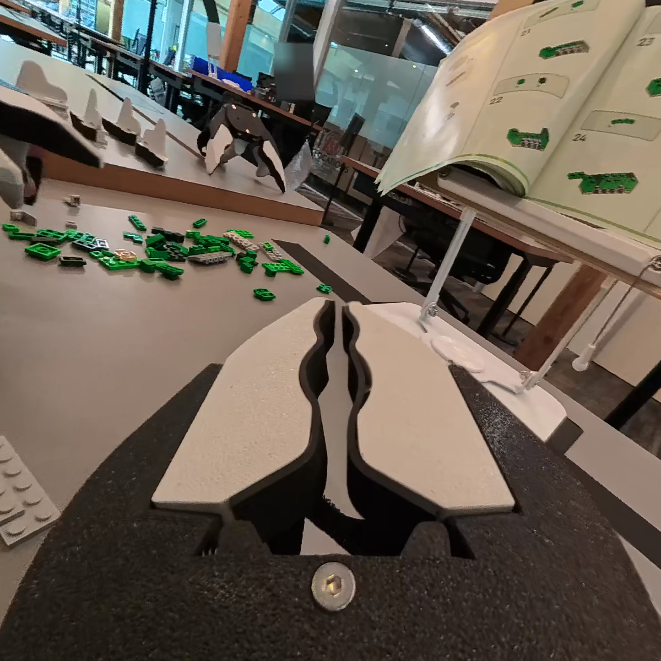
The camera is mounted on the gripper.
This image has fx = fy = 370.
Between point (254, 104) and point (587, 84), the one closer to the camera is point (587, 84).
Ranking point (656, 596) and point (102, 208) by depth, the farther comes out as point (102, 208).
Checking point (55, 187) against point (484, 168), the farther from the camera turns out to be point (55, 187).
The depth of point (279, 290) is thirty-nine centimetres.
